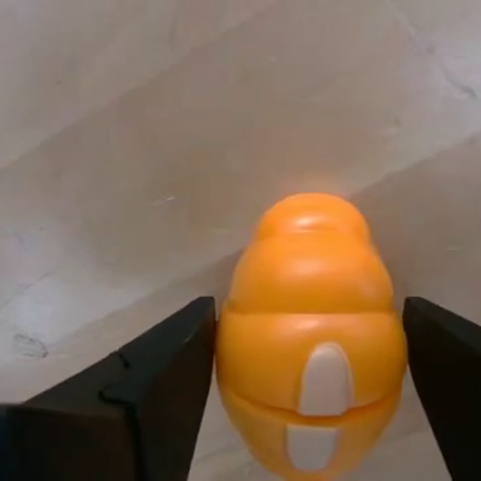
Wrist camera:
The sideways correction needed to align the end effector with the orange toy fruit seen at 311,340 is 0.3 centimetres left.
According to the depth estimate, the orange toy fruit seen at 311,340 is 8.3 centimetres from the camera.
